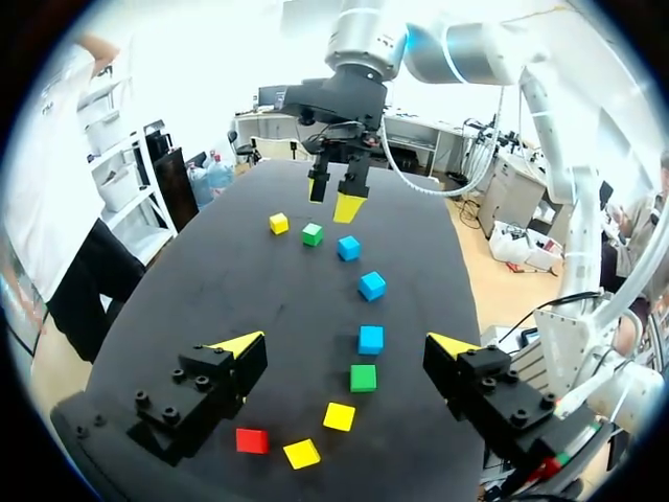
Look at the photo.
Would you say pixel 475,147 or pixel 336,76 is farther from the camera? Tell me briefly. Of pixel 475,147 and pixel 336,76, the more remote from the camera is pixel 475,147.
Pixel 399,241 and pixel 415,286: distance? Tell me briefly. The vector from pixel 399,241 to pixel 415,286 has a length of 0.12 meters.
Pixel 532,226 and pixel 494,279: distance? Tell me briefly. Between pixel 532,226 and pixel 494,279, the distance is 0.93 meters.
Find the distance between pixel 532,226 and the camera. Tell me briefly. In camera coordinates, pixel 532,226 has a depth of 1.62 meters.
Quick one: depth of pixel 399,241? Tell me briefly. Pixel 399,241 sits 0.47 meters from the camera.
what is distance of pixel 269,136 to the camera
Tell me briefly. Seen from the camera, pixel 269,136 lies at a depth of 2.85 meters.
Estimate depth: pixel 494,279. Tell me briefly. The range from the camera to pixel 494,279 is 1.40 meters.
